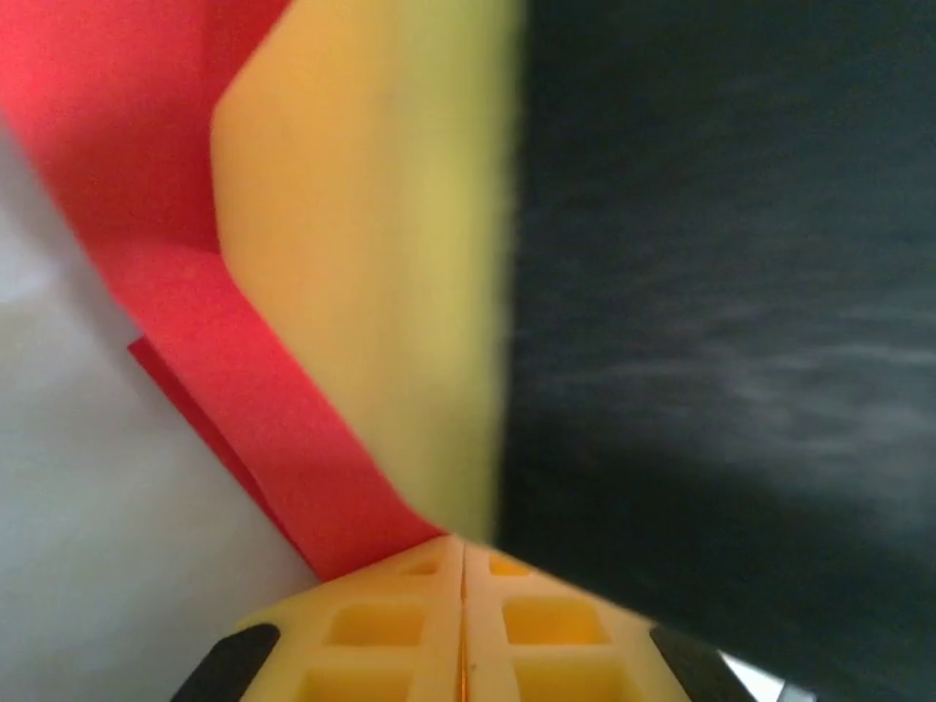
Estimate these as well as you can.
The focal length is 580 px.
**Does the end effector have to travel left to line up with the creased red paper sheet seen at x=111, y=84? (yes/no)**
yes

